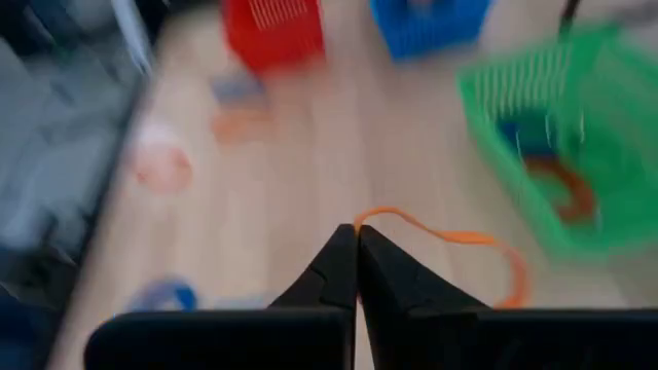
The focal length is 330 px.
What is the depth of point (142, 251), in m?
0.315
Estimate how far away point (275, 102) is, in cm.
37.5
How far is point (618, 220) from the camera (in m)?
0.219
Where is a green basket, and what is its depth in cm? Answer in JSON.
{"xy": [581, 76], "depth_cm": 26.2}
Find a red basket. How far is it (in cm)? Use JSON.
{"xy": [272, 26], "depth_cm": 34.9}
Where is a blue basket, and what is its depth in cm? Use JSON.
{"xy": [418, 32], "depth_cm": 32.4}
